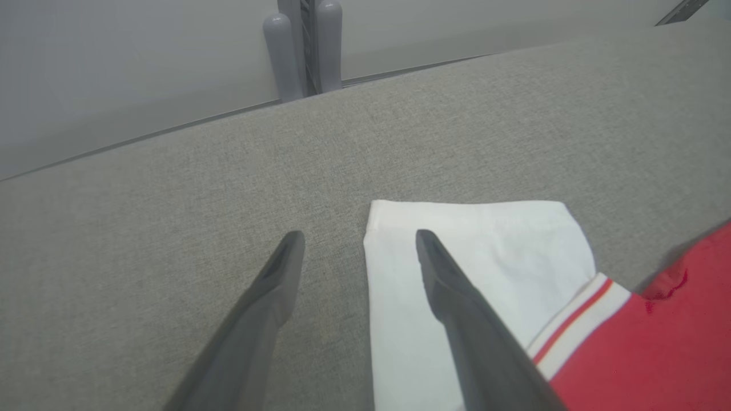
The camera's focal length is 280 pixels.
(1) Can you tell how far the surface at (396, 65) is from the camera? No need to be exact.
Solution: approximately 56 centimeters
(2) How far away does the surface at (499, 162) sit from the point where this was shot? No need to be exact.
Solution: approximately 19 centimeters
(3) need distance the surface at (180, 242) to the surface at (499, 162)
No need to be exact.
Solution: approximately 20 centimeters
(4) Check whether the distance from the camera to the surface at (191, 260) exceeds 11 centimeters.
Solution: yes
(5) How far does the surface at (180, 242) lie from the point of view of this shot? No need to be exact.
Solution: approximately 15 centimeters
(6) Can you tell if the surface at (371, 254) is more than 30 centimeters away from the camera?
Solution: no
(7) What's the straight distance from the surface at (396, 65) over to the surface at (371, 254)? No need to be exact.
Solution: approximately 51 centimeters
(8) What's the z-distance of the surface at (645, 148) from the camera? No need to be exact.
Solution: approximately 21 centimeters
